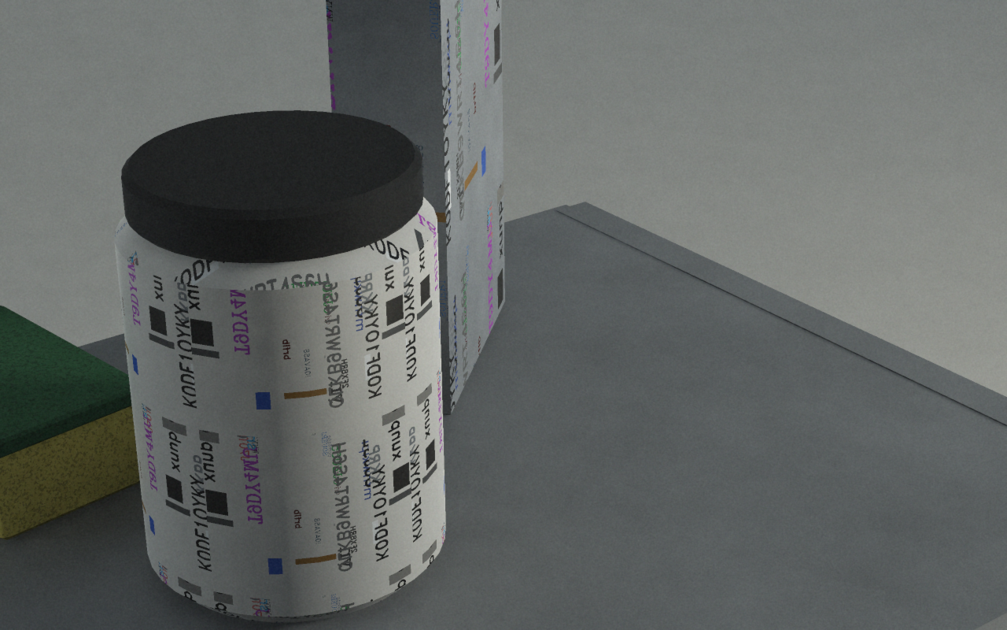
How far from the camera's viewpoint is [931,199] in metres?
1.639

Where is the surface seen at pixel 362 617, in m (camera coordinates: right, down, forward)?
(-0.040, 0.086, 0.539)

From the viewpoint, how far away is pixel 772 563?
1.844 feet

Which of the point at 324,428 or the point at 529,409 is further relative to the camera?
the point at 529,409

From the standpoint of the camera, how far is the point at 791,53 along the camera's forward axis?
2.027 metres

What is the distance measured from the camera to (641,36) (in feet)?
6.851

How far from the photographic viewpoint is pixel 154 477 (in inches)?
20.87

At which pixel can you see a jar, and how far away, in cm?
[284,361], 49.6 cm

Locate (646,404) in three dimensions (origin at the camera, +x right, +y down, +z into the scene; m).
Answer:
(0.049, 0.031, 0.655)

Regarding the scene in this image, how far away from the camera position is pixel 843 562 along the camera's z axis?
562mm

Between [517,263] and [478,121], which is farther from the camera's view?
[517,263]

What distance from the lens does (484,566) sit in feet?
1.845

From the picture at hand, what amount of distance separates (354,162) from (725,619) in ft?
0.543

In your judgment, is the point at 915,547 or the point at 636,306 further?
the point at 636,306

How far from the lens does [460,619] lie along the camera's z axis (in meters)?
0.537

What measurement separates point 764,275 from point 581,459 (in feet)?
2.948

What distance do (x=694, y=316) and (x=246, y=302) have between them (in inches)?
10.61

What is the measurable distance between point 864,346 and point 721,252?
0.850m
